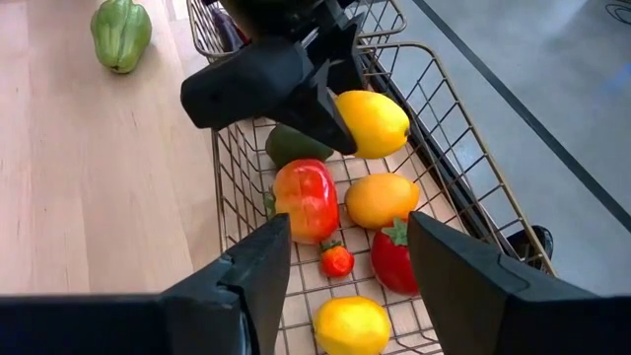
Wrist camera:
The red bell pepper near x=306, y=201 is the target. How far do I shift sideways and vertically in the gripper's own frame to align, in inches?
0.7 inches left / 2.6 inches down

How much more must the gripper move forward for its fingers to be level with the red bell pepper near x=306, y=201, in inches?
6.5 inches

